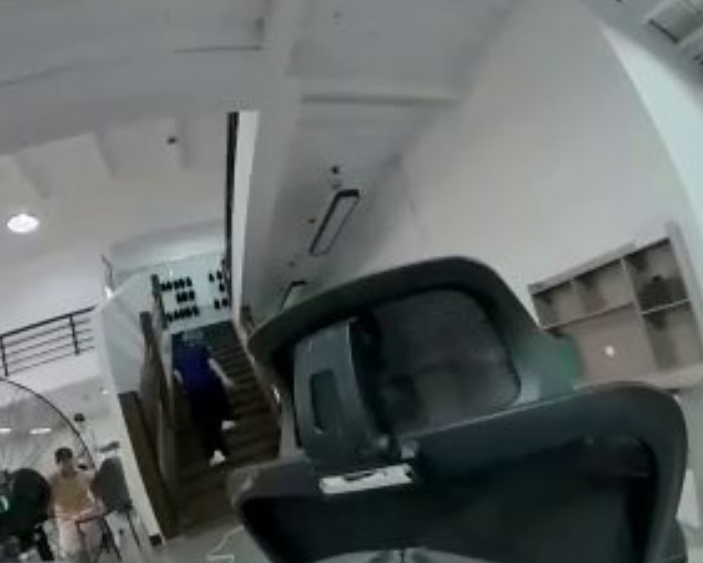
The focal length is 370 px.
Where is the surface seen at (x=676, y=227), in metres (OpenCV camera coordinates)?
(1.285, -0.285, 1.213)

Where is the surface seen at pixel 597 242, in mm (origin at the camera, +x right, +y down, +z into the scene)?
(1139, -228, 1573)

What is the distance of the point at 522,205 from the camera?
1.979 m

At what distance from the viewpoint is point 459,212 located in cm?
246.2

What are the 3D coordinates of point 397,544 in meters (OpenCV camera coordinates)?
(0.043, 0.277, 0.332)

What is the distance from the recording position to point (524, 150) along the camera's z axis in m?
1.911

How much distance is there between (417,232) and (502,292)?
2653 mm

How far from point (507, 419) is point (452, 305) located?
0.116 m

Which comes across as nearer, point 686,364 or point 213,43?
point 686,364

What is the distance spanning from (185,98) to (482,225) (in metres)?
1.770

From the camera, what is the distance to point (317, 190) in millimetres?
3272

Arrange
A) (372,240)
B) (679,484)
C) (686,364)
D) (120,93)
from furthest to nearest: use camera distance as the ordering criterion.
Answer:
(372,240), (120,93), (686,364), (679,484)

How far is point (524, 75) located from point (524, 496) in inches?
85.20

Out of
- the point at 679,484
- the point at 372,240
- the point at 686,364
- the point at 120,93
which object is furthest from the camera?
the point at 372,240

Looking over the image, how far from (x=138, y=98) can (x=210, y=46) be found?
44.9 centimetres

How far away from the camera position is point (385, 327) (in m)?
0.341

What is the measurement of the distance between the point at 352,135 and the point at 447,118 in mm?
687

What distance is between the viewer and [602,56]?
1.412m

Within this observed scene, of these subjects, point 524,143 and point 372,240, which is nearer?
point 524,143

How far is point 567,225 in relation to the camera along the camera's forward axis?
172.4 centimetres

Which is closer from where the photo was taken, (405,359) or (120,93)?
(405,359)

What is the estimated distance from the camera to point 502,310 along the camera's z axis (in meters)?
0.332

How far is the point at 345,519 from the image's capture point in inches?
14.14
